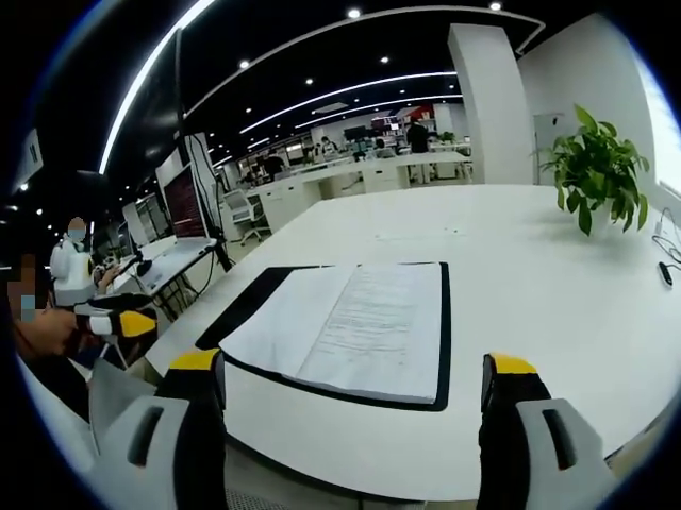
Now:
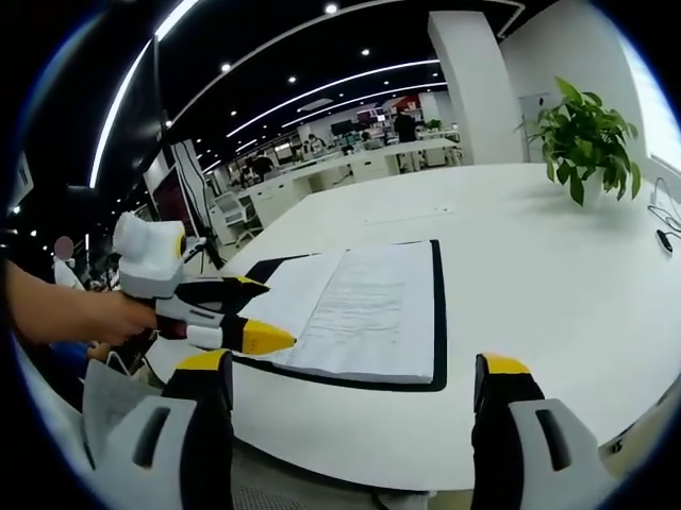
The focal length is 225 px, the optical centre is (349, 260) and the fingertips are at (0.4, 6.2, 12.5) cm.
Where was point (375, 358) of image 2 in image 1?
[382, 377]
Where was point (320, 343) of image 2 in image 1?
[330, 359]
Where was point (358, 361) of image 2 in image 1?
[365, 379]
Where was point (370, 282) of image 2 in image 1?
[380, 301]
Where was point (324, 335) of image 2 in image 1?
[333, 351]
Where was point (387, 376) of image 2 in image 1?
[393, 395]
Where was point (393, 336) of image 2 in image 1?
[400, 357]
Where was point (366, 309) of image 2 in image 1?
[376, 329]
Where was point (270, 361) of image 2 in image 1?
[279, 373]
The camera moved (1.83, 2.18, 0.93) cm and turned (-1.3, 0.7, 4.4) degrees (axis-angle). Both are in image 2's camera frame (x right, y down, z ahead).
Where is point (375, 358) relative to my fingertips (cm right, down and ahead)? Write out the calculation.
Match in image 1: (382, 377)
Lens distortion: too large to triangulate
Estimated depth ≈ 24.2 cm
Right of the camera ≈ 3.0 cm
Down from the camera ≈ 11.4 cm
Offset = (right, down, depth) - fingertips = (3.0, 11.4, 24.2) - (0.4, 6.2, 12.5) = (2.6, 5.2, 11.7) cm
Between the fingers? no
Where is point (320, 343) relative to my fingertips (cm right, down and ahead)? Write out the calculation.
Match in image 1: (330, 359)
Lens distortion: small
Corrected for the turn = (330, 359) rotated by (1.3, -0.7, -4.4) degrees = (335, 354)
Shift in x = 335 - 320 = 15 px
Pixels from centre = 335 - 349 = -14 px
Depth = (focal length * move right - pixels from centre * move ahead) / shift = (225 * 1.83 - (-14) * 0.93) / 15 = (411.75 - (-13.02)) / 15 = 424.77 / 15 = 28.3 cm
Right of the camera ≈ -3.8 cm
Down from the camera ≈ 11.1 cm
Offset = (right, down, depth) - fingertips = (-3.8, 11.1, 28.3) - (0.4, 6.2, 12.5) = (-4.2, 4.9, 15.8) cm
Between the fingers? no
